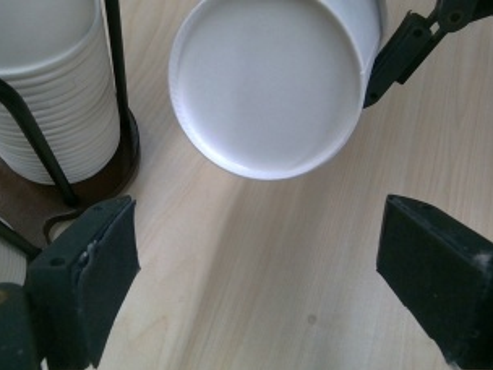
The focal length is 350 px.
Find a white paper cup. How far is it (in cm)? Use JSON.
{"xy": [270, 62], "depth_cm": 9.6}
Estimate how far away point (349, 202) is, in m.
0.263
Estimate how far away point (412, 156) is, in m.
0.291
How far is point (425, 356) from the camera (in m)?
0.227
